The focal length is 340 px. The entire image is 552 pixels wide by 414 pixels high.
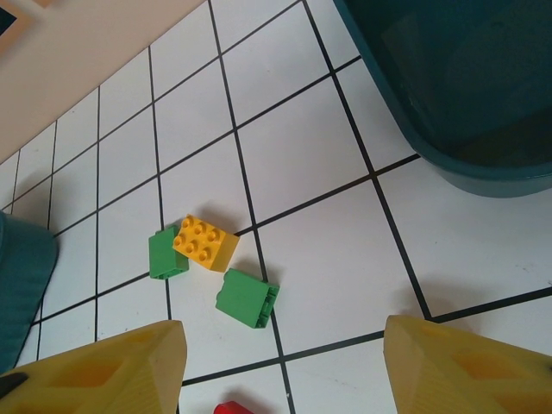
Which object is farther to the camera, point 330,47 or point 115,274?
point 115,274

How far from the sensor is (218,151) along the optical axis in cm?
31.9

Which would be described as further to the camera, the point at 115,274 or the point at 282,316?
the point at 115,274

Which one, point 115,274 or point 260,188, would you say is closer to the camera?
point 260,188

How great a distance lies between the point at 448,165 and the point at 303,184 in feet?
0.409

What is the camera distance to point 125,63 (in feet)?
1.484

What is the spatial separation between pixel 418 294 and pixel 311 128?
147 millimetres

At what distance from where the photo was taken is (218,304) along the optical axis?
25.2cm

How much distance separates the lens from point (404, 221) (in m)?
0.217

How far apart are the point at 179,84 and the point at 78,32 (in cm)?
15.0

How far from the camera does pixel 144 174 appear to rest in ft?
1.199

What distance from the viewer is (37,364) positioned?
0.068 metres

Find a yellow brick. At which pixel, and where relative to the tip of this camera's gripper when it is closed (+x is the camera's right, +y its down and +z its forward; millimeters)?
[205, 244], offset (-57, -8, 177)

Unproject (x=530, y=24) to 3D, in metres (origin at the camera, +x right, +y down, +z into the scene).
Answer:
(0.159, -0.116, 0.211)

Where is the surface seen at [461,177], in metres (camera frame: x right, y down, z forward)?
(0.085, -0.015, 0.155)

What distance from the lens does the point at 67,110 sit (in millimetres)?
503

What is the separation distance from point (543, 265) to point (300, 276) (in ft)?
0.460

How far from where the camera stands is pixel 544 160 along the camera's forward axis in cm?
18.7
